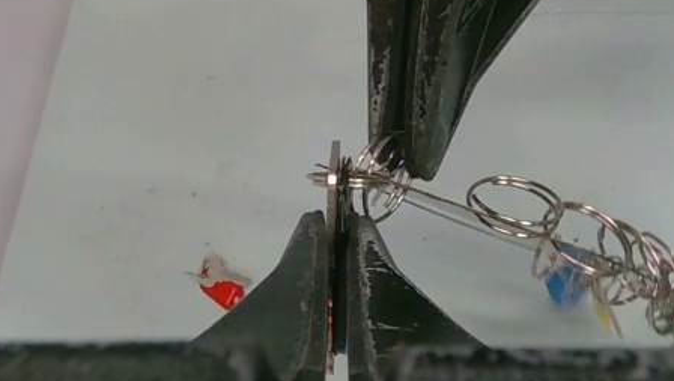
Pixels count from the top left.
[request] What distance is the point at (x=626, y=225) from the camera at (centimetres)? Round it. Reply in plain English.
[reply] The point at (x=626, y=225) sits 38 cm from the camera.
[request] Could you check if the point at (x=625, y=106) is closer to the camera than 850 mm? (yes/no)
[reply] yes
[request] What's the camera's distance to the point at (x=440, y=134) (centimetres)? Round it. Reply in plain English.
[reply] From the lens, the point at (x=440, y=134) is about 15 cm away.
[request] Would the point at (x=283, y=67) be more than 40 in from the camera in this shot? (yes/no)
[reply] no
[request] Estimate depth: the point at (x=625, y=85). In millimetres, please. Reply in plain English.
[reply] The range from the camera to the point at (x=625, y=85) is 390 mm.
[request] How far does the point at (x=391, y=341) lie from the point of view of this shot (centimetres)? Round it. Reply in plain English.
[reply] The point at (x=391, y=341) sits 8 cm from the camera.
